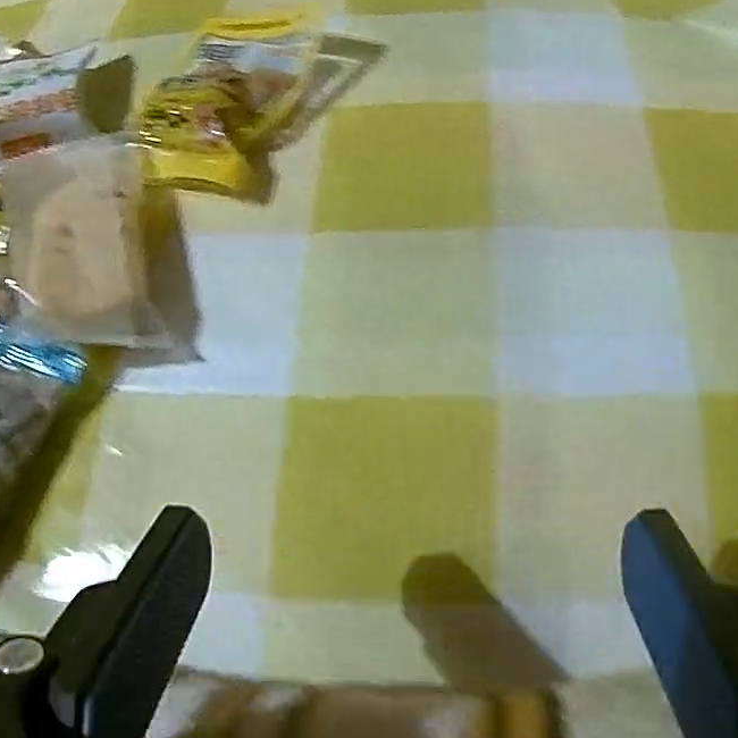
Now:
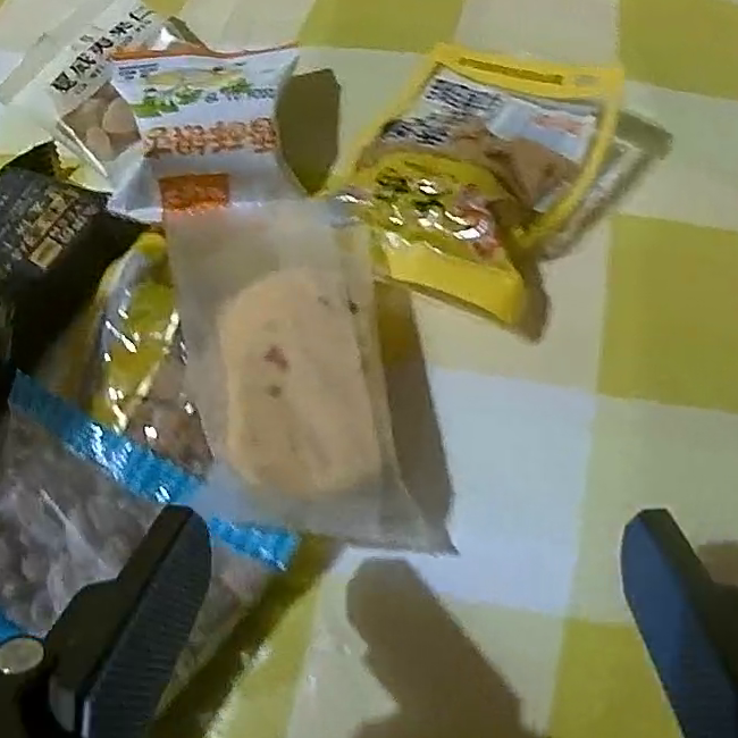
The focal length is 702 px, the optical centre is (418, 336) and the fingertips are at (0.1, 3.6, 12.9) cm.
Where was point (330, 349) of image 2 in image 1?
[100, 221]
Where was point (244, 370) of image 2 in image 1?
[42, 241]
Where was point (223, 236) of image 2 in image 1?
[36, 167]
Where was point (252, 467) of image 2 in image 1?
[44, 299]
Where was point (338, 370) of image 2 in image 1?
[105, 233]
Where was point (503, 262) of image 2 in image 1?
[228, 149]
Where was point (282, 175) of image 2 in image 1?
[85, 126]
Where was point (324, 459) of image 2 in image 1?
[93, 290]
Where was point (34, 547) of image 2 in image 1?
out of view
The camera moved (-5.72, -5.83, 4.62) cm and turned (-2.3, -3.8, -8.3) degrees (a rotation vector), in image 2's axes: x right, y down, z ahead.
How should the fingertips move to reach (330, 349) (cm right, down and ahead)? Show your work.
Match in image 1: (100, 221)
Lens distortion: too large to triangulate
Depth ~ 15.3 cm
Right of the camera = (x - centre x) * depth / focal length = (330 - 418) * 15.3 / 702 = -1.9 cm
Down from the camera = (y - centre y) * depth / focal length = (349 - 336) * 15.3 / 702 = 0.3 cm
Offset = (right, down, depth) - fingertips = (-1.9, 0.3, 15.3) - (0.1, 3.6, 12.9) = (-2.0, -3.3, 2.4) cm
Would the fingertips close on that exact spot? no
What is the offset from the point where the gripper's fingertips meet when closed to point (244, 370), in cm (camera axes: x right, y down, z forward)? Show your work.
Match in image 1: (42, 241)
Lens distortion: too large to triangulate
Depth ~ 14.9 cm
Right of the camera = (x - centre x) * depth / focal length = (244 - 418) * 14.9 / 702 = -3.7 cm
Down from the camera = (y - centre y) * depth / focal length = (370 - 336) * 14.9 / 702 = 0.7 cm
Offset = (right, down, depth) - fingertips = (-3.7, 0.7, 14.9) - (0.1, 3.6, 12.9) = (-3.8, -2.9, 2.0) cm
Would the fingertips close on that exact spot? no
